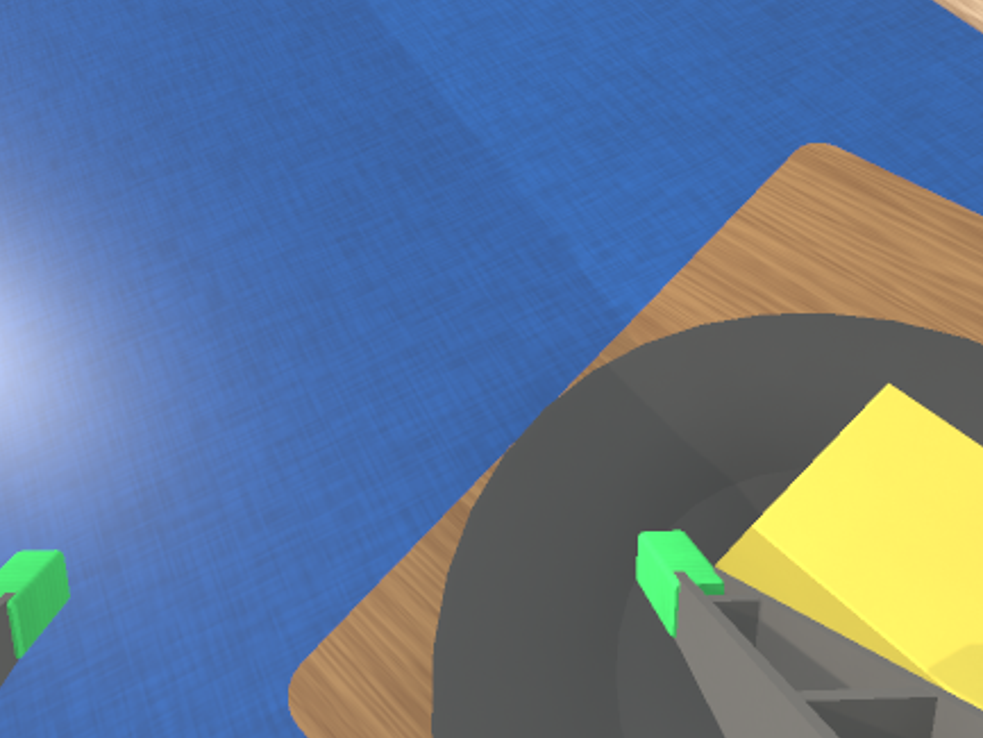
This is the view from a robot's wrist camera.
To center the plate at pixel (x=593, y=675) on the tool axis, the gripper moves 59 mm right and 66 mm down.
Centering the claw on the spot at pixel (x=387, y=223) means moving it 2 mm right and 47 mm up.
The block sits 126 mm from the gripper's fingertips.
The lateral shift required before the jaws line up with the spot at pixel (x=498, y=221) is 46 mm right.
The z-distance from the camera to the plate is 202 mm.
In this camera frame, the fingers aim at the spot at pixel (x=498, y=221) once they move up.
